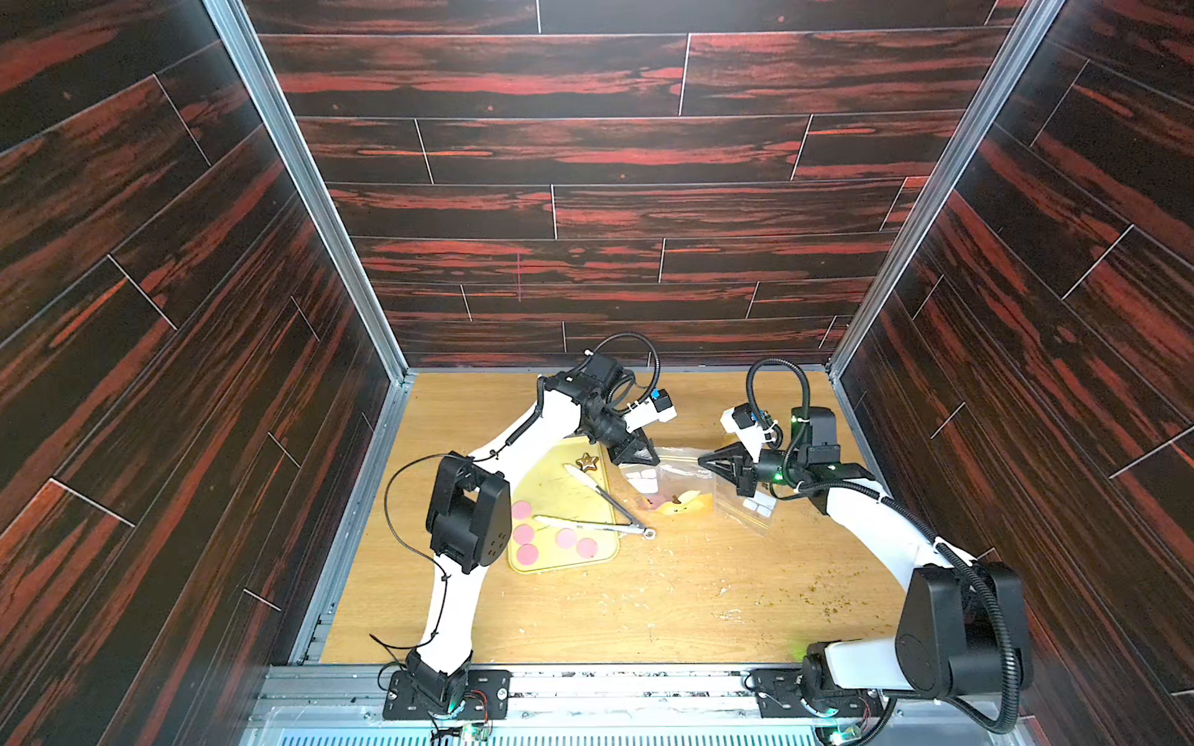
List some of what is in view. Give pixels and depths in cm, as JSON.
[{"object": "metal tongs", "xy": [630, 526], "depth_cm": 91.0}]
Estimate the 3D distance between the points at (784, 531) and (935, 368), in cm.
42.9
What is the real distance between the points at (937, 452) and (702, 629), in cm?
57.0
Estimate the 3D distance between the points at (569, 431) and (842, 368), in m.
0.903
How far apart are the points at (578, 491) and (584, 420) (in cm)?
33.5
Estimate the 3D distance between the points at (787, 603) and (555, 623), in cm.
43.3
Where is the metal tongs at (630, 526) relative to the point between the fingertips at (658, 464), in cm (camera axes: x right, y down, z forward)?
-4.7, 13.1, 6.3
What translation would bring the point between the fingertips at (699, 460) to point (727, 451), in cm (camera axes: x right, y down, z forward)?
3.9, -2.1, -4.2
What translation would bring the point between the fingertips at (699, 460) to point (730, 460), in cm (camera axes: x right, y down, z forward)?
4.0, -0.6, -5.6
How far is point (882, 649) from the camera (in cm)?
54.4
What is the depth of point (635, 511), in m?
0.959
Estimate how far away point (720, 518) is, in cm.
95.3
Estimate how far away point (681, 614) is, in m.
0.837
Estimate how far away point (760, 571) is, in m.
0.889
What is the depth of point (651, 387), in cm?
76.2
